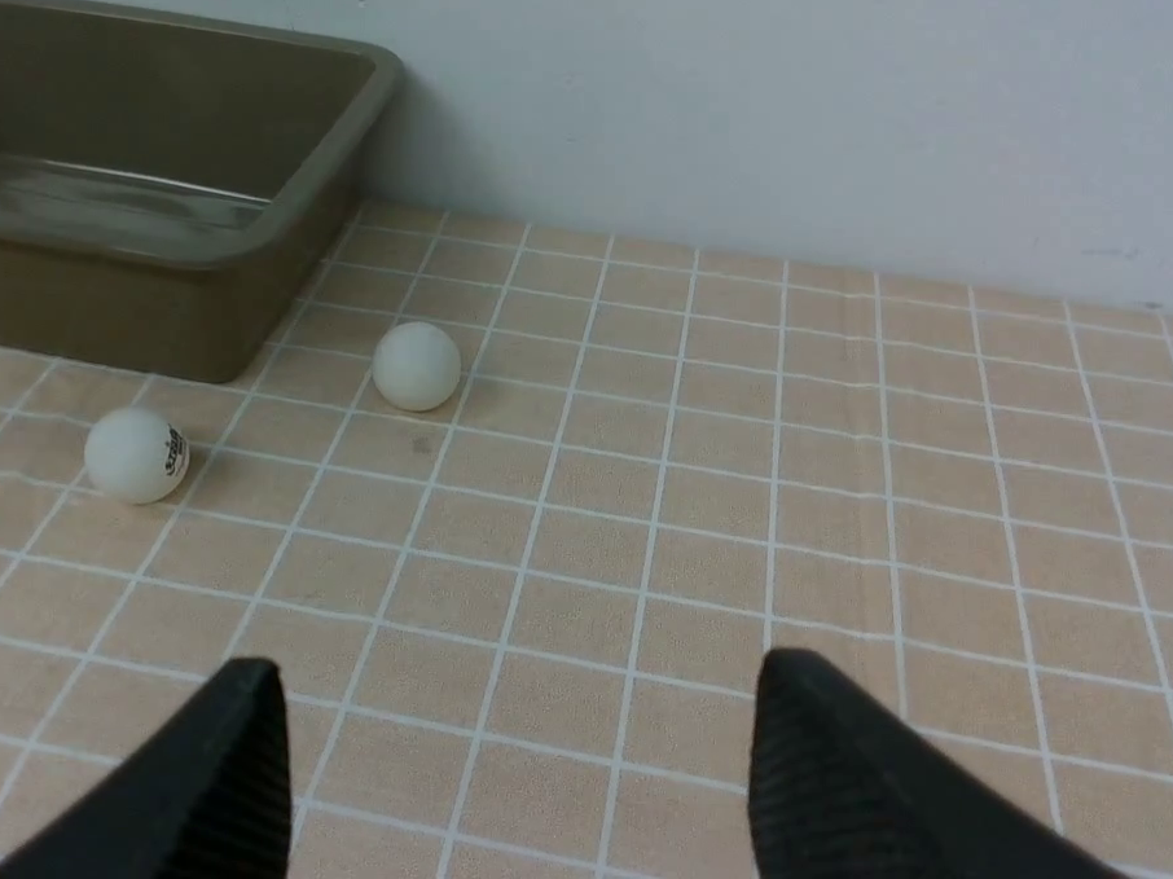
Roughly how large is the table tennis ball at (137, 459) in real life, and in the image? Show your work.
Physical size ≈ 3.9 cm
Edges: (99, 421), (170, 492)
Size in the image = √((170 − 99)² + (492 − 421)²) = 100 px
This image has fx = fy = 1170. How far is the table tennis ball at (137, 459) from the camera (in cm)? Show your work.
Depth = focal length × physical size / size in the image = 1170 × 3.9 / 100 = 45.6 cm
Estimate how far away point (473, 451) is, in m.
0.515
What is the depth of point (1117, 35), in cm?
53.5
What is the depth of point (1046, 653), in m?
0.440
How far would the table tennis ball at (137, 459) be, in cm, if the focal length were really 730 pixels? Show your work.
Depth = focal length × physical size / size in the image = 730 × 3.9 / 100 = 28.5 cm
